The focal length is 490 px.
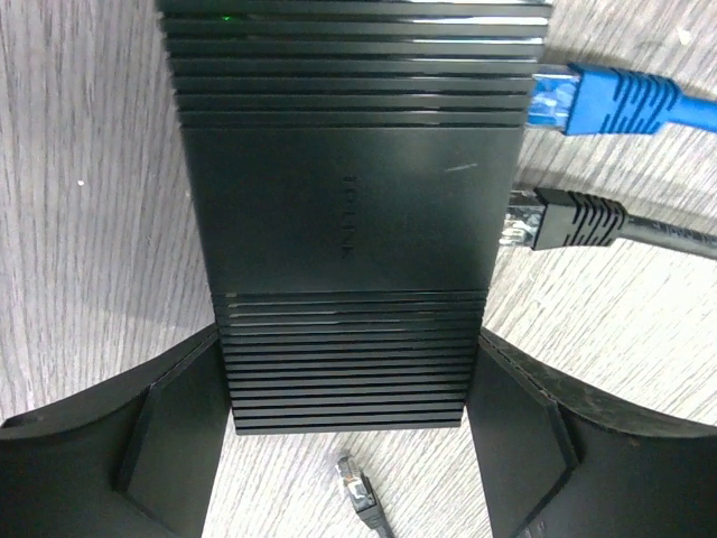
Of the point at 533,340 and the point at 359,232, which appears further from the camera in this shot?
the point at 533,340

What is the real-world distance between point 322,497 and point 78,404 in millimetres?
151

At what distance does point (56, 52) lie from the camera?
0.335 feet

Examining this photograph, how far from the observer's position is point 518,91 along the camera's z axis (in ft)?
0.284

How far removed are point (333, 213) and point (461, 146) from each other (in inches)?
1.11

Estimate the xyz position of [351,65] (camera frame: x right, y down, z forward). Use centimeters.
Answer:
(-0.1, -3.4, 8.2)

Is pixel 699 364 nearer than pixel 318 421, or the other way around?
pixel 318 421

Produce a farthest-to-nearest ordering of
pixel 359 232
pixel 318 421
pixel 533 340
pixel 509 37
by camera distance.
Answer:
pixel 533 340
pixel 318 421
pixel 359 232
pixel 509 37

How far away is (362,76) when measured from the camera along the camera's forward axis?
83 millimetres

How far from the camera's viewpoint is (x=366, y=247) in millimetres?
103

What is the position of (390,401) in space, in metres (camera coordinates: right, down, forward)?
(0.009, 0.036, 0.131)

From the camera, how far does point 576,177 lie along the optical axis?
12.8cm

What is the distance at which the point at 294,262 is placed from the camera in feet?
0.344

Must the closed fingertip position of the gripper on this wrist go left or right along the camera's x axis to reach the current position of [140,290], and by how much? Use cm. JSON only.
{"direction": "left", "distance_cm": 5.9}

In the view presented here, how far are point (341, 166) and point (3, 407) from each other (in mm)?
154

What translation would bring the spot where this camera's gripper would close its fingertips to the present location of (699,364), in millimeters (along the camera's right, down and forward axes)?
(128, 16, 26)

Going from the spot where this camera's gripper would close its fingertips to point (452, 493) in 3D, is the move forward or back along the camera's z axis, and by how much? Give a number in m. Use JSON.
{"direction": "forward", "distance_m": 0.065}

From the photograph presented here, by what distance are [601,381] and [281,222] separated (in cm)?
14.0

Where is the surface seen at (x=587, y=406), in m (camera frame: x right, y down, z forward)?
(0.038, 0.023, 0.080)

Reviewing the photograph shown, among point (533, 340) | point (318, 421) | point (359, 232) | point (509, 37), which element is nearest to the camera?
point (509, 37)

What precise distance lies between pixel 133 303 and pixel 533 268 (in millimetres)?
119

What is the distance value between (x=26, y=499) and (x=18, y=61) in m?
0.092

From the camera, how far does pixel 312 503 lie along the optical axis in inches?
8.33

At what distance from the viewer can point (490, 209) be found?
0.100 meters

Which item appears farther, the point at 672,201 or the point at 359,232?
the point at 672,201

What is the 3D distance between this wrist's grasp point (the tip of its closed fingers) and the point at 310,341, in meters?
0.032

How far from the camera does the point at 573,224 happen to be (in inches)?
4.83
